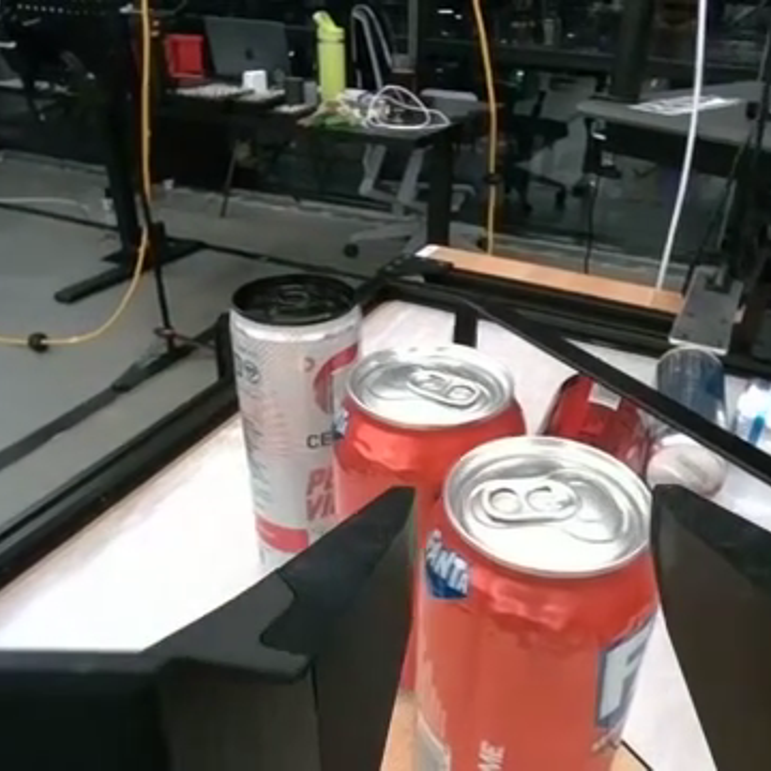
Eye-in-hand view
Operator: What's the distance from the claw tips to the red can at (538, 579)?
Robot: about 5.3 cm
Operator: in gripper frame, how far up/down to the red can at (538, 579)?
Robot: 3.8 cm down
